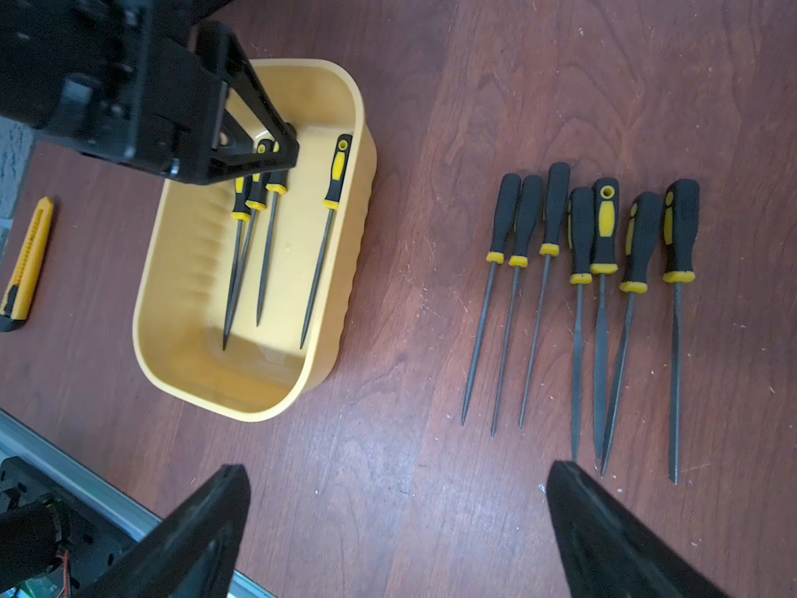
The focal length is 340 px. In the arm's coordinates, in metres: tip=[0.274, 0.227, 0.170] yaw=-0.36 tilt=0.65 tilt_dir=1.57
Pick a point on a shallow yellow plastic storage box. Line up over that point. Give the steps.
Shallow yellow plastic storage box: at (248, 380)
Where the gripper would land: (458, 400)
Offset right in the image ≈ -0.172 m
Offset up in the image ≈ 0.009 m
Image right, in the arm's axes = (cos(yaw), sin(yaw)) = (cos(-0.36), sin(-0.36)) = (0.936, -0.352)
Image up, in the arm's axes = (-sin(yaw), cos(yaw)) = (0.352, 0.936)
Move = offset right × image right + offset up × image up = -0.172 × (0.936, -0.352) + 0.009 × (0.352, 0.936) = (-0.158, 0.069) m
Goal = tip + move = (0.274, 0.227) + (-0.158, 0.069) = (0.116, 0.296) m
Length of the move = √((-0.158)² + 0.069²) = 0.172 m
Lined up to begin with (within 0.02 m)? 0.172 ≥ 0.02, so no
